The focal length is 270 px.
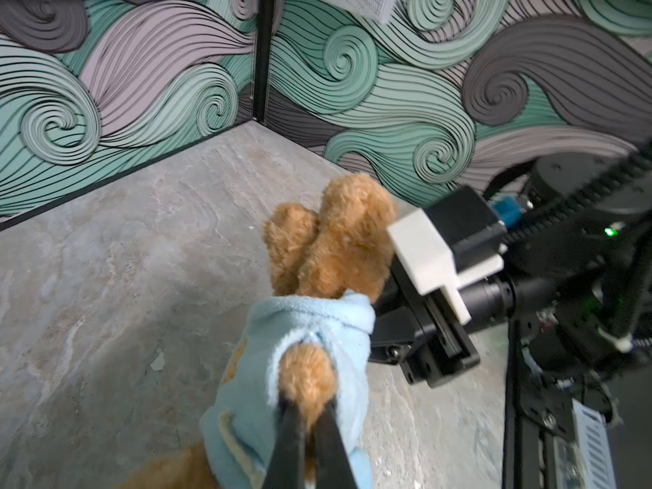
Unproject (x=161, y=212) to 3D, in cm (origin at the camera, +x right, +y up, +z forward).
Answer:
(-28.7, 5.2, 45.7)

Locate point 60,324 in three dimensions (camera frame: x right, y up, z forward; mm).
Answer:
(-319, -90, 301)

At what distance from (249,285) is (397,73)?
538 millimetres

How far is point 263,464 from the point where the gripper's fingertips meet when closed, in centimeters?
2.9

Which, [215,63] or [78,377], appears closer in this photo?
[78,377]

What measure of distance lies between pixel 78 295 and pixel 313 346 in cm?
39.2

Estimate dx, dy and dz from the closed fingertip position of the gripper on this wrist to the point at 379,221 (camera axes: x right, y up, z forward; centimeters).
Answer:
(4.3, 6.7, 9.4)

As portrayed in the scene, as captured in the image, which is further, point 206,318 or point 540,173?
point 206,318

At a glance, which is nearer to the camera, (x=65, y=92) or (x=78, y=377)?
(x=78, y=377)

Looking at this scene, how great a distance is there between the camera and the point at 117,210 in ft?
1.42

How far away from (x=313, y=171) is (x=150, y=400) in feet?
1.72

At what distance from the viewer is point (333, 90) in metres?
0.70

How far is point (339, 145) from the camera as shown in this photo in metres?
0.77

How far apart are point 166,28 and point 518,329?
2.617 ft

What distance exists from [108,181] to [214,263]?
283 millimetres

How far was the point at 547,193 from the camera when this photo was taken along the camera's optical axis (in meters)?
0.18

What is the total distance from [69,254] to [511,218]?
19.97 inches

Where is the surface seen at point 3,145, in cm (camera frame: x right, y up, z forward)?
(-46.2, 13.4, 35.8)

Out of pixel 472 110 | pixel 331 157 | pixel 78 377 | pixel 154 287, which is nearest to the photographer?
pixel 78 377

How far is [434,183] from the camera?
0.71 m

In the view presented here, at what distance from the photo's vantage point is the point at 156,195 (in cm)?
47.9

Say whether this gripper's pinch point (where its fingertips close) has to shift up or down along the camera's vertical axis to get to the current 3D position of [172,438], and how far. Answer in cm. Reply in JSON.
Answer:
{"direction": "down", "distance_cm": 13.2}

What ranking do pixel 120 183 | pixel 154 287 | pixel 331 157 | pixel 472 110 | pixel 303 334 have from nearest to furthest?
pixel 303 334, pixel 154 287, pixel 120 183, pixel 472 110, pixel 331 157

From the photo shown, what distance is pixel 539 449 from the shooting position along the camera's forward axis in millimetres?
369

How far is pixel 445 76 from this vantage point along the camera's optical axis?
0.59 meters

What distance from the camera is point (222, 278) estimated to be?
0.40 metres

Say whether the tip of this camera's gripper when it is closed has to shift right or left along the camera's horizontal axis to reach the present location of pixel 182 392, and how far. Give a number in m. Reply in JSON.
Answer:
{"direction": "left", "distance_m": 0.153}
